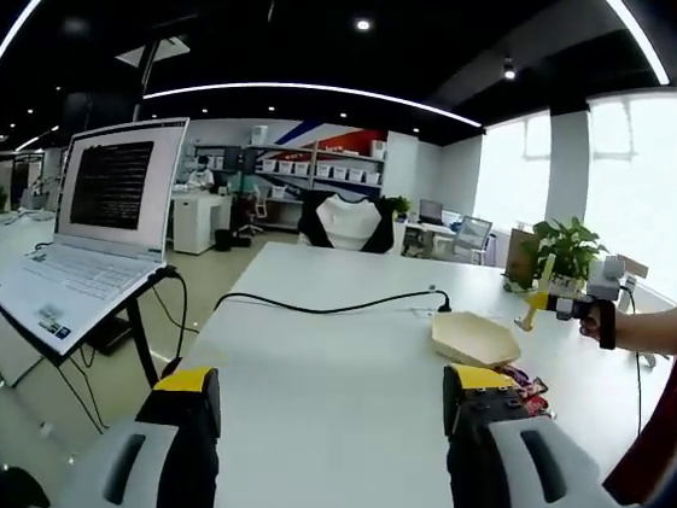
Along the camera's optical axis, how much farther is the spot at pixel (217, 264) than the spot at pixel (219, 362), in feet? Just the number.
=> 8.0
Estimate the extra distance from the camera to the beige container at (474, 337) compared with the spot at pixel (138, 185). Report lengths in feet. Just the number.
=> 0.5
Tell me the distance between the camera and the spot at pixel (391, 225). Report lengths in feet. Just the number.
=> 4.1
Under 30 ft from the camera, the spot at pixel (338, 152)?
=> Yes.
So how far away from us is the spot at pixel (239, 249) in this picture, in feet? Just the number.
=> 11.6
